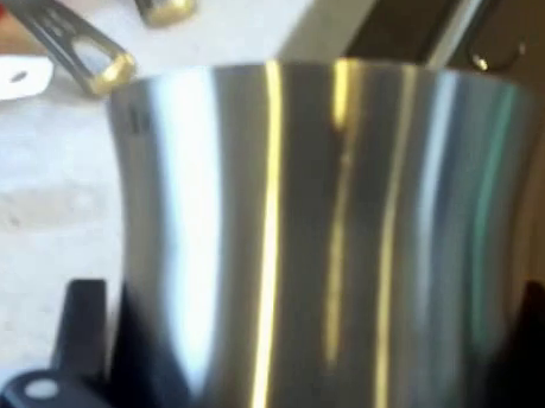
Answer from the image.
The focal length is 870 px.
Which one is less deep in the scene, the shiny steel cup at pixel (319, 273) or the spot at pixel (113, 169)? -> shiny steel cup at pixel (319, 273)
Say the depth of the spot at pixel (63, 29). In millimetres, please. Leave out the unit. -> 294
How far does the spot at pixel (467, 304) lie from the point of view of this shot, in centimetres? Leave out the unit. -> 13.6
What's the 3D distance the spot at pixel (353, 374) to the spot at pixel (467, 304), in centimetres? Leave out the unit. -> 2.1
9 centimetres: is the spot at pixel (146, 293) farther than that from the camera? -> yep
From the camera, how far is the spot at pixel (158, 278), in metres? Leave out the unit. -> 0.137
